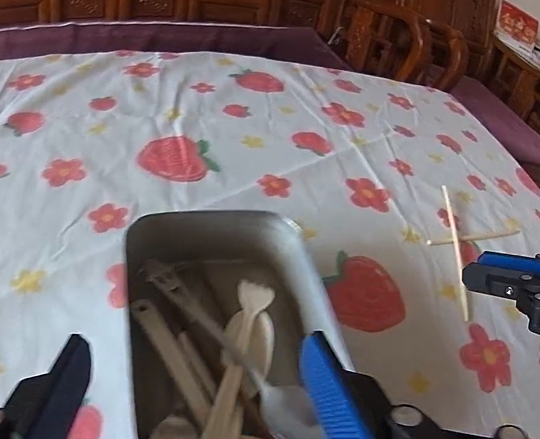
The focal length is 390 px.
> How distant is the cloth-covered bench at pixel x=114, y=37 from point x=334, y=243 (inches)? Round it. Reply in plain English.
35 inches
> How distant is point x=136, y=289 from point x=461, y=168 (inches)? Round it. Reply in plain English.
20 inches
> How distant is point x=38, y=369 from point x=350, y=38 (inches)? Round it. Reply in plain English.
45 inches
> How distant is point x=289, y=422 from point x=61, y=229 (inches)? Round it. Reply in plain English.
9 inches
